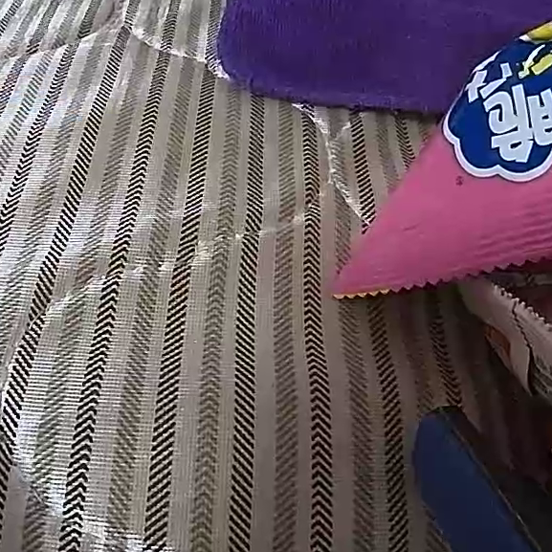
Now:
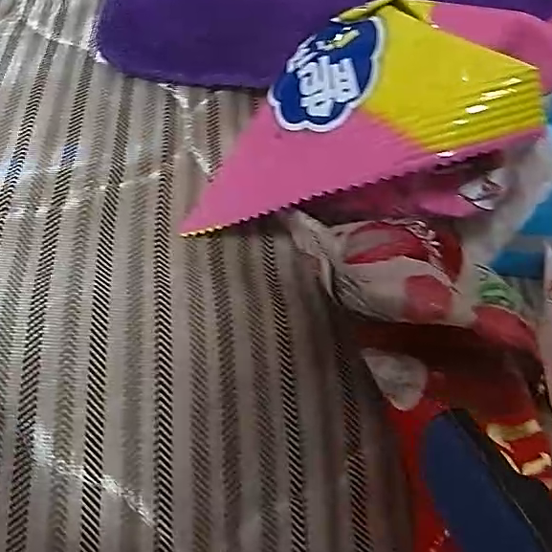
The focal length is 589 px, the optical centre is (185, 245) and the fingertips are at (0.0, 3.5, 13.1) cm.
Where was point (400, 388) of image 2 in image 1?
out of view
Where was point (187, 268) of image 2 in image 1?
[344, 341]
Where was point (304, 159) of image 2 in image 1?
[497, 215]
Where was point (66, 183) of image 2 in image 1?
[193, 231]
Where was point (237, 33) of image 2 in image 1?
[378, 42]
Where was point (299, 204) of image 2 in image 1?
[492, 273]
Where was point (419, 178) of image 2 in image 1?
out of view
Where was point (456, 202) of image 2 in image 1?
out of view
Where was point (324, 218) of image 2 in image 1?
[512, 286]
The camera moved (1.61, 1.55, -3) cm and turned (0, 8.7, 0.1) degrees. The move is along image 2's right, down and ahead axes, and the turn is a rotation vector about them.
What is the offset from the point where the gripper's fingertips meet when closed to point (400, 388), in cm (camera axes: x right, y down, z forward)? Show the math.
Match in image 1: out of view, so can't triangulate
Depth by eye ≈ 12.9 cm
Right of the camera ≈ 5.0 cm
Down from the camera ≈ 3.4 cm
Offset = (right, down, depth) − fingertips = (5.0, 3.4, 12.9) − (0.0, 3.5, 13.1) = (5.0, -0.1, -0.2) cm
Between the fingers? no
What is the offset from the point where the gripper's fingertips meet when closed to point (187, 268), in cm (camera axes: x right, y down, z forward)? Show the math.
Match in image 1: (344, 341)
Lens distortion: small
Without the rotation = (344, 341) rotated by (0, -8.7, -0.1) degrees = (251, 338)
Parallax in y = 338 − 268 = 70 px
Pixels from centre = 338 − 245 = 93 px
Depth = (focal length × move down − pixels from centre × move ahead) ÷ parallax = (589 × 1.55 − 93 × (-3)) ÷ 70 = (912.95 − (-279)) ÷ 70 = 1191.95 ÷ 70 = 17.0 cm
Right of the camera = (x − centre x) × depth ÷ focal length = (187 − 185) × 17.0 ÷ 589 = 0.1 cm
Down from the camera = (y − centre y) × depth ÷ focal length = (268 − 245) × 17.0 ÷ 589 = 0.7 cm
Offset = (right, down, depth) − fingertips = (0.1, 0.7, 17.0) − (0.0, 3.5, 13.1) = (0.1, -2.8, 3.9) cm
Between the fingers? no
